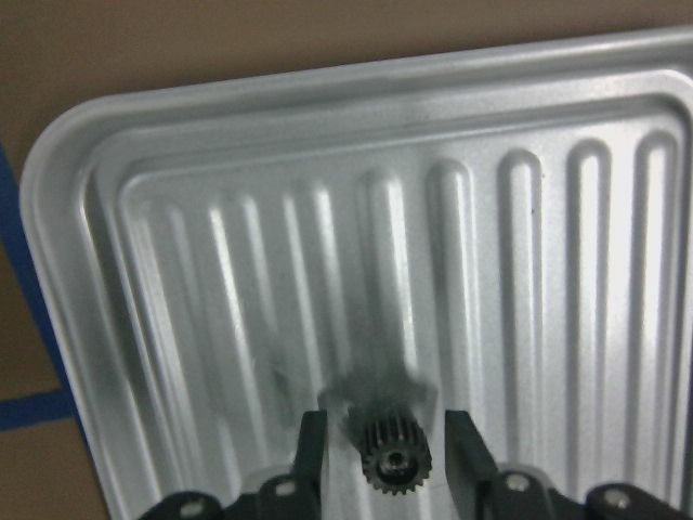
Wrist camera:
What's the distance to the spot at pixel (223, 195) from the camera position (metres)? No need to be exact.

0.14 metres.

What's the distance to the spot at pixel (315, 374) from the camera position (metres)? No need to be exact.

0.16 metres.

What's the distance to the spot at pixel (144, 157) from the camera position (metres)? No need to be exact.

0.14 metres.

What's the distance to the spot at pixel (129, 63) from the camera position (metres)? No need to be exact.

0.13 metres.

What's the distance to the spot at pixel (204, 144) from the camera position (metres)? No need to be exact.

0.14 metres.

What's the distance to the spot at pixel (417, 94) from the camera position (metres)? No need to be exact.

0.14 metres.

